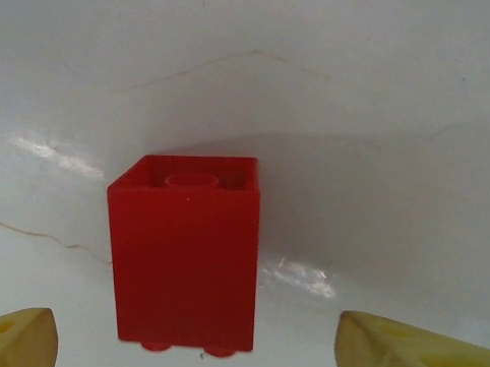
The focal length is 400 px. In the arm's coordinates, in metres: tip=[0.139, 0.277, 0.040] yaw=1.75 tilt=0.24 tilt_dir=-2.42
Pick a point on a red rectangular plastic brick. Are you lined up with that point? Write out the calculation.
Red rectangular plastic brick: pixel (184, 212)
Spot straight below the gripper: (198, 329)
Gap right in the image ≈ -0.003 m
Gap up in the image ≈ 0.031 m
Image right, in the arm's axes = (cos(yaw), sin(yaw)) = (cos(1.75), sin(1.75)) = (-0.178, 0.984)
Image up, in the arm's axes = (-sin(yaw), cos(yaw)) = (-0.984, -0.178)
Move = gap right * image right + gap up * image up = -0.003 * (-0.178, 0.984) + 0.031 * (-0.984, -0.178) = (-0.030, -0.008) m
Goal = tip + move = (0.139, 0.277) + (-0.030, -0.008) = (0.109, 0.269) m
Length of the move = sqrt((-0.030)^2 + (-0.008)^2) = 0.031 m
Lined up (within 0.02 m)? 0.031 >= 0.02, so no
